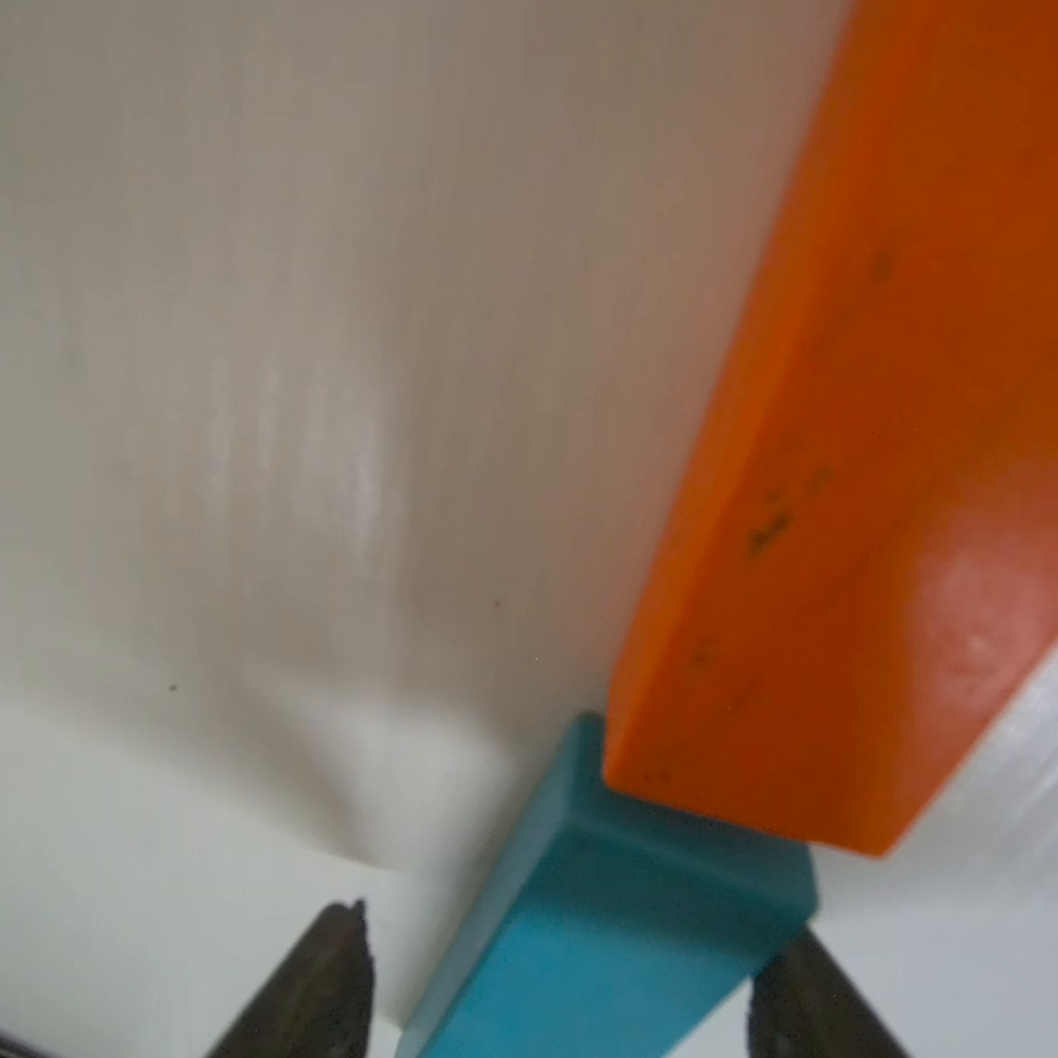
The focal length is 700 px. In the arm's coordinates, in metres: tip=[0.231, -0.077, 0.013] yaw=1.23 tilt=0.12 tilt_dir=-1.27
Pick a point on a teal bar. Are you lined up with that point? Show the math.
Teal bar: pixel (593, 1009)
Going straight down, the gripper lands at: (560, 940)
Offset right in the picture ≈ 0.005 m
Offset up in the picture ≈ -0.001 m
Picture right, in the arm's axes = (cos(yaw), sin(yaw)) = (cos(1.23), sin(1.23)) = (0.334, 0.942)
Picture up, in the arm's axes = (-sin(yaw), cos(yaw)) = (-0.942, 0.334)
Move = offset right × picture right + offset up × picture up = 0.005 × (0.334, 0.942) + (-0.001) × (-0.942, 0.334) = (0.003, 0.004) m
Target = tip + move = (0.231, -0.077) + (0.003, 0.004) = (0.234, -0.073) m
Length of the move = √(0.003² + 0.004²) = 0.005 m
Lined up (within 0.02 m)? 0.005 < 0.02, so yes
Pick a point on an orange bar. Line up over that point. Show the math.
Orange bar: pixel (973, 405)
Going straight down, the gripper lands at: (560, 940)
Offset right in the picture ≈ 0.027 m
Offset up in the picture ≈ 0.075 m
Picture right, in the arm's axes = (cos(yaw), sin(yaw)) = (cos(1.23), sin(1.23)) = (0.334, 0.942)
Picture up, in the arm's axes = (-sin(yaw), cos(yaw)) = (-0.942, 0.334)
Move = offset right × picture right + offset up × picture up = 0.027 × (0.334, 0.942) + 0.075 × (-0.942, 0.334) = (-0.062, 0.050) m
Target = tip + move = (0.231, -0.077) + (-0.062, 0.050) = (0.169, -0.027) m
Length of the move = √((-0.062)² + 0.050²) = 0.080 m
Lined up before the move (within 0.02 m)? 0.080 ≥ 0.02, so no
